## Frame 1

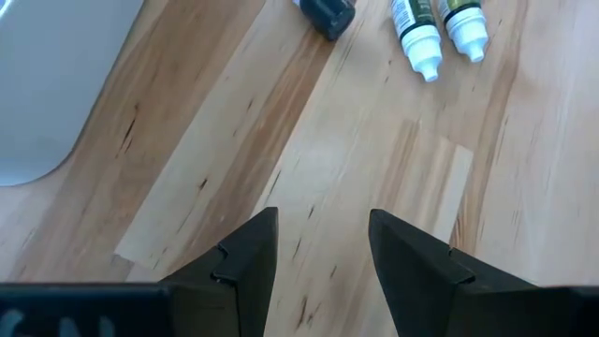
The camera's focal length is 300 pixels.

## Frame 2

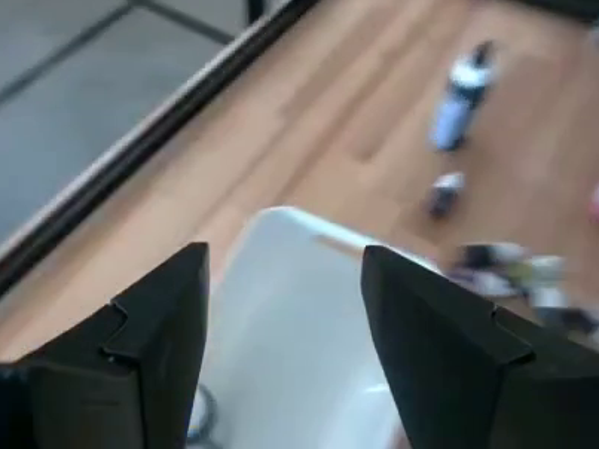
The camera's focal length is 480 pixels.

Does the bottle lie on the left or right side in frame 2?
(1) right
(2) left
(1)

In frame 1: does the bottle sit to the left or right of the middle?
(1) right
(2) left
(1)

